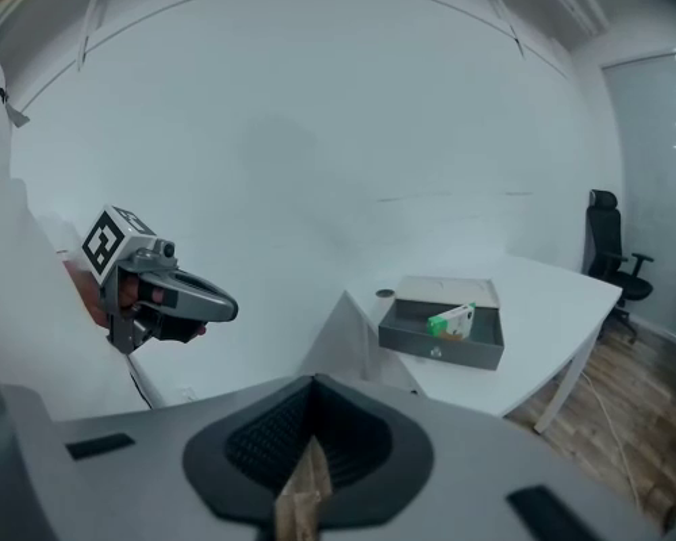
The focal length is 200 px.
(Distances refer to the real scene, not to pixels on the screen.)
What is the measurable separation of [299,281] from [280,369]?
1.212 feet

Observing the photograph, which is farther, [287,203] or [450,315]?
[287,203]

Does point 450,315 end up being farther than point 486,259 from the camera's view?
No

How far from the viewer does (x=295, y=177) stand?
0.598m

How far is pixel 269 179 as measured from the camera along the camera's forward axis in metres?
0.580

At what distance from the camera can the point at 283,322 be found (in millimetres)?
691

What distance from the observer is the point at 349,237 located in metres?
0.680

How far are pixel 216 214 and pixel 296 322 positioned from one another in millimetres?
454

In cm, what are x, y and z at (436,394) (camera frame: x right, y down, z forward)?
(14.6, 17.8, 26.0)

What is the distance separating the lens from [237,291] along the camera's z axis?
62.9 cm

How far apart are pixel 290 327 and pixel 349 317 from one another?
0.221 metres

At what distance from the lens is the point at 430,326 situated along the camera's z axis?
0.323 m

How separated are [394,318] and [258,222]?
1.568ft

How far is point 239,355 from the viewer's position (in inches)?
26.58

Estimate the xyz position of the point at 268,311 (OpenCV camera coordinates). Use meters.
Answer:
(-0.239, 0.143, 0.669)

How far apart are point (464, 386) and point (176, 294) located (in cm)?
39.2

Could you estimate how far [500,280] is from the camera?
58.5 centimetres

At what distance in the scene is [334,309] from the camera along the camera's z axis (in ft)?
2.377

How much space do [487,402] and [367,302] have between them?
391 mm

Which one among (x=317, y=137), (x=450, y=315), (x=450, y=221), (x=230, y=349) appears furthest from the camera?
(x=450, y=221)

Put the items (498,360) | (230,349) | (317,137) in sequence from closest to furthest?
(498,360), (317,137), (230,349)

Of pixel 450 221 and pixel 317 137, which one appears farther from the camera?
pixel 450 221

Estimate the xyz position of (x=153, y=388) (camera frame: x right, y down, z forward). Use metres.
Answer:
(-0.804, 0.528, 0.612)
